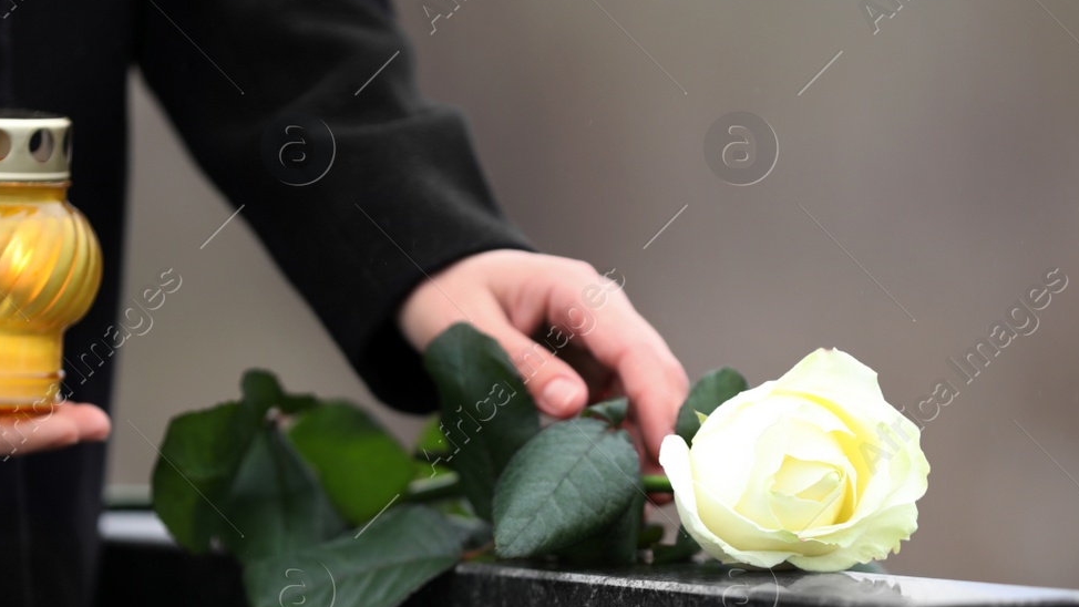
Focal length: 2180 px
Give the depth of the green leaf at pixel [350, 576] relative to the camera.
91.9 centimetres or so.

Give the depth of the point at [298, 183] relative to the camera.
103.1 centimetres or so.

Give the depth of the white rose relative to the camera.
79.4 centimetres or so.

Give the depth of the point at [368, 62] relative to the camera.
104.2 centimetres or so.

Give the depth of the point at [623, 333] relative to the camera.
94.0 centimetres or so.

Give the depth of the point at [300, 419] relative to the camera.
106.3 centimetres or so.

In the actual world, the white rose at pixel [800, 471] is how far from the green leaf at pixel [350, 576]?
Somewhere around 21.9 centimetres.

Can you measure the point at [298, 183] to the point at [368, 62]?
Estimated: 6.8 centimetres.

